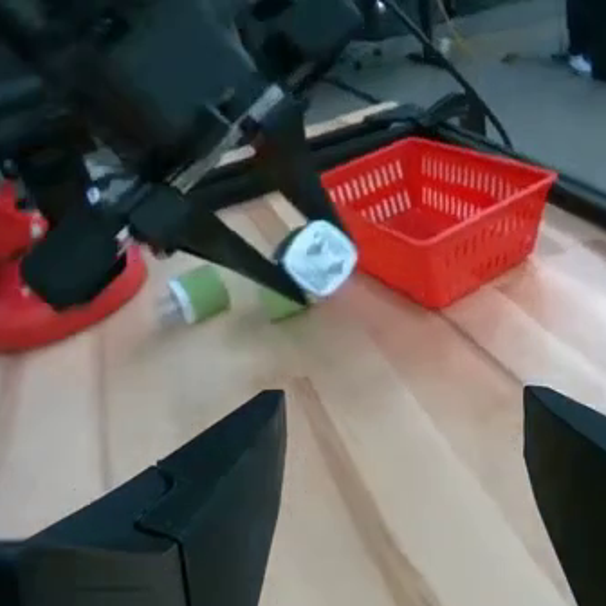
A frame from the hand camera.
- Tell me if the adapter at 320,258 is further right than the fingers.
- No
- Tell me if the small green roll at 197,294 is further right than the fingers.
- No
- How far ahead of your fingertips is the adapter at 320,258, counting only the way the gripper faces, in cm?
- 16.5 cm
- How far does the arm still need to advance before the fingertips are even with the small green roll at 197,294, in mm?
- 286 mm
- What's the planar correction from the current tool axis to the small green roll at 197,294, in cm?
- Left 12.3 cm; down 7.0 cm
